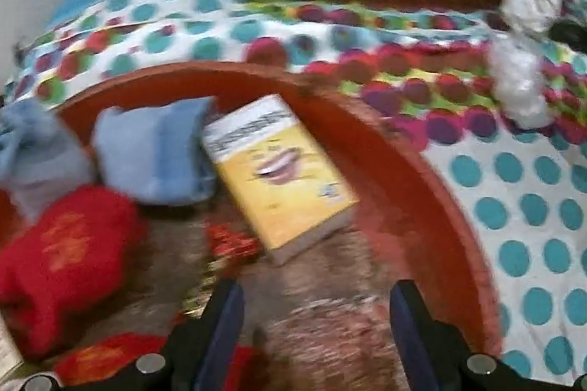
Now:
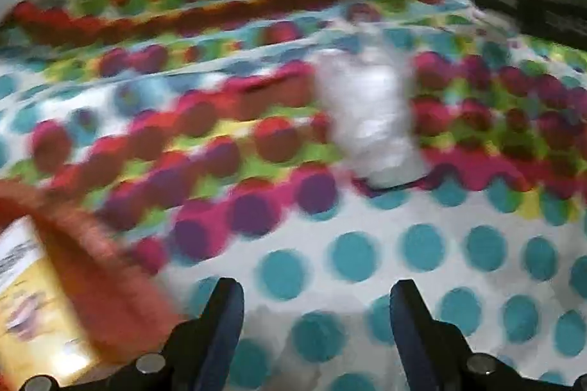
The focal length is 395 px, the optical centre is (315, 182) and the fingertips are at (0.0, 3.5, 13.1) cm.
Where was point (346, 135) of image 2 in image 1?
[507, 88]
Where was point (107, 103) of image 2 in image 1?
[326, 35]
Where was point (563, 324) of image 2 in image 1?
out of view
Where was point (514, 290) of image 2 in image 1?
out of view
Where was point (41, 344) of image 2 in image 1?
[297, 187]
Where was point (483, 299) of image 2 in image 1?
[583, 209]
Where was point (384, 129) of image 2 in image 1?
[531, 88]
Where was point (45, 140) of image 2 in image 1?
[263, 52]
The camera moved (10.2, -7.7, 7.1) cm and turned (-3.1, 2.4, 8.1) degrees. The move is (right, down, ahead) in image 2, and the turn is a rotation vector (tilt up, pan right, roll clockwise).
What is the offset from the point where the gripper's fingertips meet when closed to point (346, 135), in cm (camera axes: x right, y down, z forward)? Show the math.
In image 1: (507, 88)
Lens distortion: too large to triangulate
Depth by eye: about 18.2 cm
Right of the camera = (x - centre x) * depth / focal length = (346 - 315) * 18.2 / 395 = 1.4 cm
Down from the camera = (y - centre y) * depth / focal length = (135 - 182) * 18.2 / 395 = -2.2 cm
From the fingertips = (right, down, depth) - fingertips = (1.4, -2.2, 18.2) - (0.0, 3.5, 13.1) = (1.4, -5.7, 5.1) cm
Would the fingertips close on that exact spot? no
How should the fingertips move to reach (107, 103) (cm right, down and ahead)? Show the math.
In image 1: (326, 35)
Lens distortion: too large to triangulate
Depth by eye: about 20.5 cm
Right of the camera: about -12.2 cm
Down from the camera: about -4.6 cm
From the fingertips = (right, down, depth) - fingertips = (-12.2, -4.6, 20.5) - (0.0, 3.5, 13.1) = (-12.2, -8.1, 7.4) cm
Would the fingertips close on that exact spot? no
